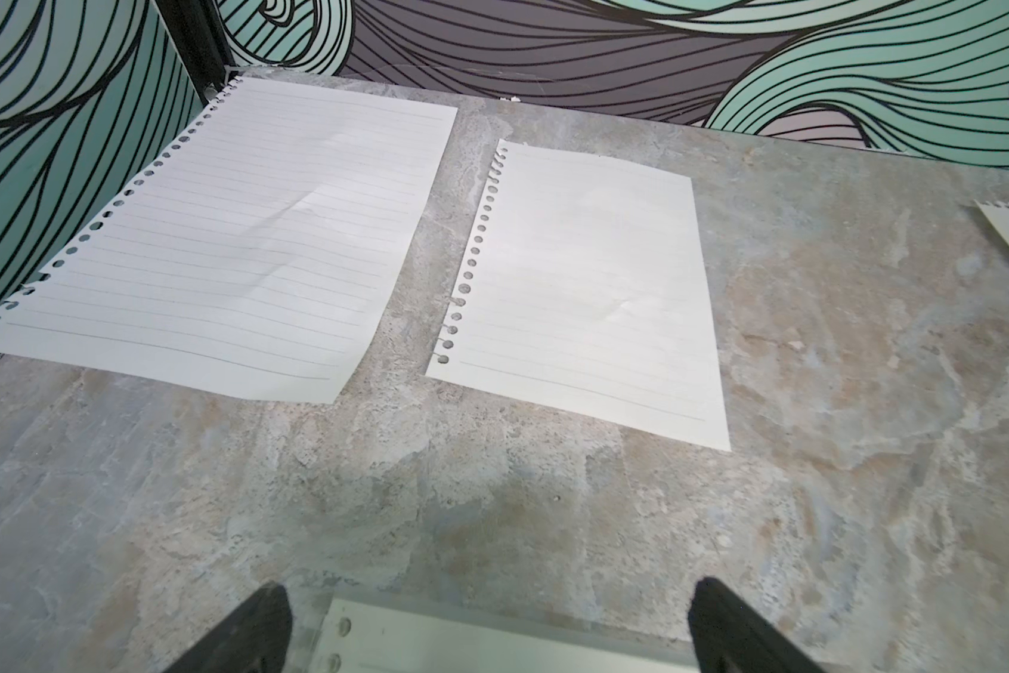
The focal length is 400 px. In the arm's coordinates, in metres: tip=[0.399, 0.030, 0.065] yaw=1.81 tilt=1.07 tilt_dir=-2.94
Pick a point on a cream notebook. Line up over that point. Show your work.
Cream notebook: pixel (482, 670)
Going straight down, the gripper lands at: (482, 613)
Error right in the image ≈ 0.000 m
Error up in the image ≈ -0.016 m
Image right, in the arm's axes = (cos(yaw), sin(yaw)) = (cos(1.81), sin(1.81)) = (-0.237, 0.972)
Image up, in the arm's axes = (-sin(yaw), cos(yaw)) = (-0.972, -0.237)
Move = error right * image right + error up * image up = 0.000 * (-0.237, 0.972) + (-0.016) * (-0.972, -0.237) = (0.016, 0.004) m
New position = tip + move = (0.399, 0.030) + (0.016, 0.004) = (0.415, 0.034) m
Length of the move = sqrt(0.016^2 + 0.004^2) = 0.016 m
Lined up before moving (within 0.02 m)? 0.016 < 0.02, so yes
